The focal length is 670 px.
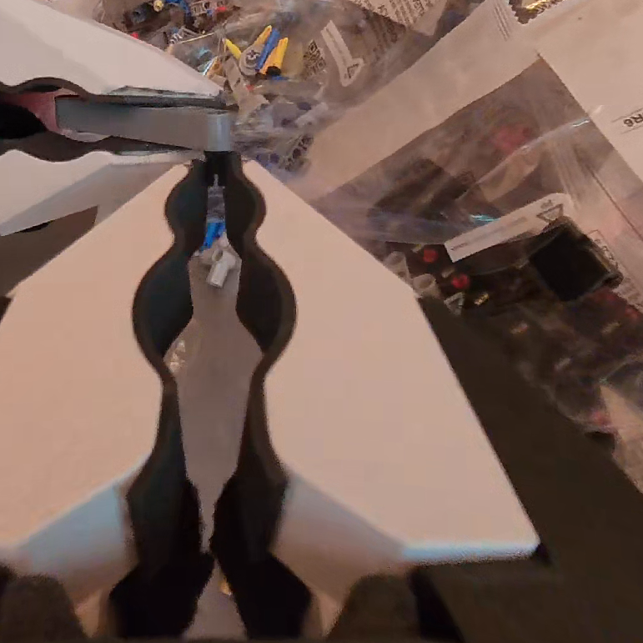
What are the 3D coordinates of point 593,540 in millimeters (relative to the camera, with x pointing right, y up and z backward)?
(25, -20, -73)

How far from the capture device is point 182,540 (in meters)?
0.23

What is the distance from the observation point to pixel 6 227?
16.3cm

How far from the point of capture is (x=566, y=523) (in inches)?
2.92

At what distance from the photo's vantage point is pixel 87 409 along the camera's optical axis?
76 millimetres

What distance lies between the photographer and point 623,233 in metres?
0.20

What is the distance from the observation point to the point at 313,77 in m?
0.32

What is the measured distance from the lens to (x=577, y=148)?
8.59 inches

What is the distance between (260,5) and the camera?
349 mm

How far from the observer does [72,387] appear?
78 mm
